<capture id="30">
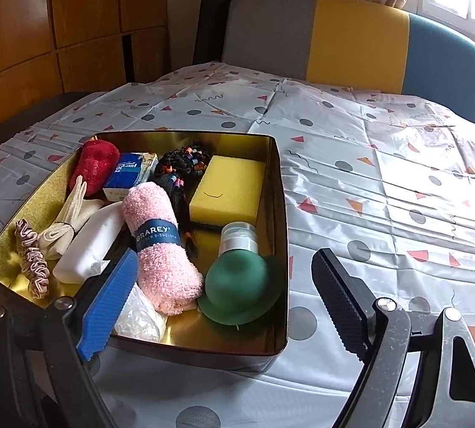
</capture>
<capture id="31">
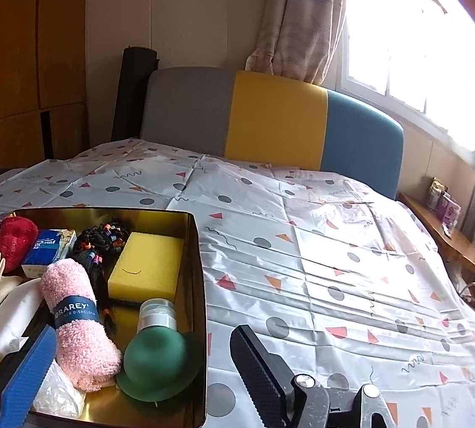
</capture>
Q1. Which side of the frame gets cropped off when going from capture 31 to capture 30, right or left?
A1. right

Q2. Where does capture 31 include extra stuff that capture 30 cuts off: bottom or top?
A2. top

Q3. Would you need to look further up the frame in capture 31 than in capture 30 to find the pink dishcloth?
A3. no

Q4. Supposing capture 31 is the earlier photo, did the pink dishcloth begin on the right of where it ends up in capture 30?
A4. no

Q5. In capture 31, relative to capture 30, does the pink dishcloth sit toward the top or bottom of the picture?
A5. bottom

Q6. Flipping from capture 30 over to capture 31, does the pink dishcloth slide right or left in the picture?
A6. left

